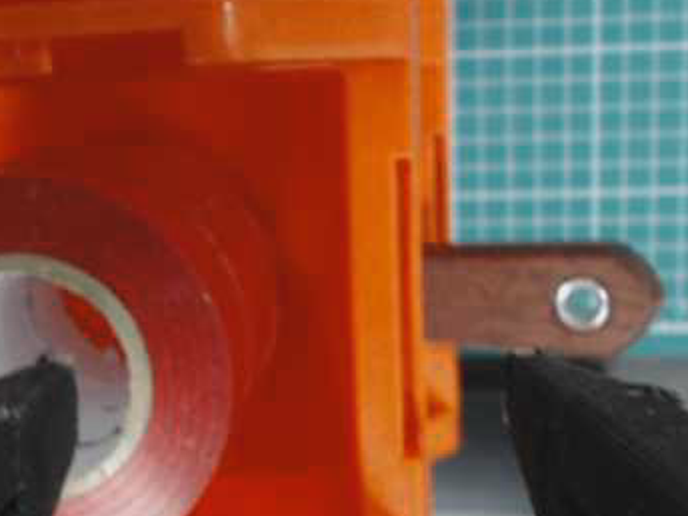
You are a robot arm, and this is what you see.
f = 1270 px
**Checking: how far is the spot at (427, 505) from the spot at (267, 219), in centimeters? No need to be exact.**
6cm

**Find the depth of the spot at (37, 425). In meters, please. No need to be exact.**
0.14m

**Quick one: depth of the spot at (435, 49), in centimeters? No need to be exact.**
30cm

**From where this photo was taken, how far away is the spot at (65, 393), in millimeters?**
156mm

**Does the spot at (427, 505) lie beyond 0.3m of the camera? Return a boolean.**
False

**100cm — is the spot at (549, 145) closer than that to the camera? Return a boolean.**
True

